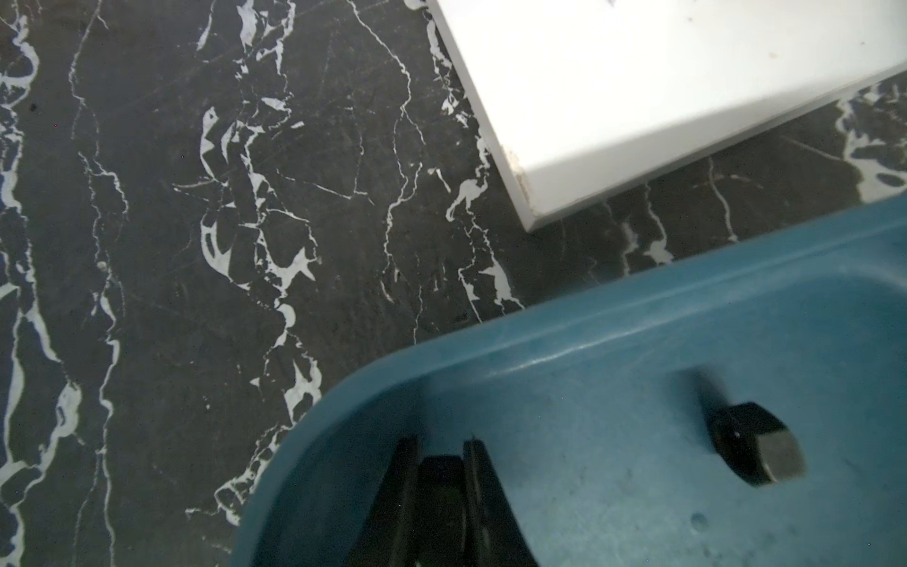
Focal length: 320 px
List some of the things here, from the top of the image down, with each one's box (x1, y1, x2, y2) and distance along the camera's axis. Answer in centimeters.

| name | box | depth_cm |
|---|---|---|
| white box | [428, 0, 907, 230] | 12.5 |
| black hex nut | [708, 402, 806, 486] | 9.7 |

